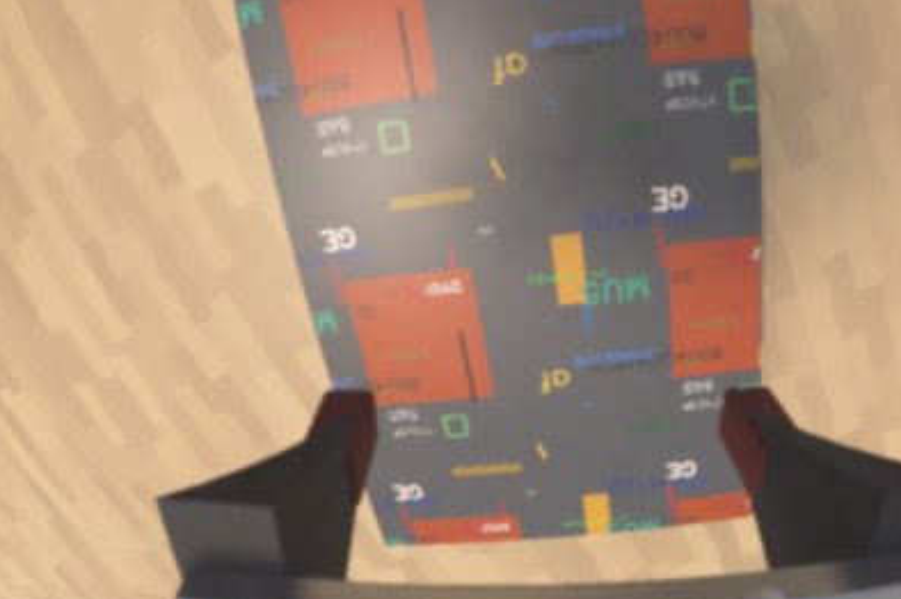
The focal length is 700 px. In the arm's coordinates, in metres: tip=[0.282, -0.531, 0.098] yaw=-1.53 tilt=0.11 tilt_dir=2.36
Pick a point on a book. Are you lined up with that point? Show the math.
Book: pixel (527, 213)
Spot straight below the gripper: (553, 280)
Gap right in the image ≈ -0.007 m
Gap up in the image ≈ 0.017 m
Image right, in the arm's axes = (cos(yaw), sin(yaw)) = (cos(-1.53), sin(-1.53)) = (0.041, -0.999)
Image up, in the arm's axes = (-sin(yaw), cos(yaw)) = (0.999, 0.041)
Move = gap right * image right + gap up * image up = -0.007 * (0.041, -0.999) + 0.017 * (0.999, 0.041) = (0.017, 0.008) m
Goal = tip + move = (0.282, -0.531) + (0.017, 0.008) = (0.299, -0.523) m
Length of the move = sqrt(0.017^2 + 0.008^2) = 0.019 m
Lined up (within 0.02 m)? 0.019 < 0.02, so yes
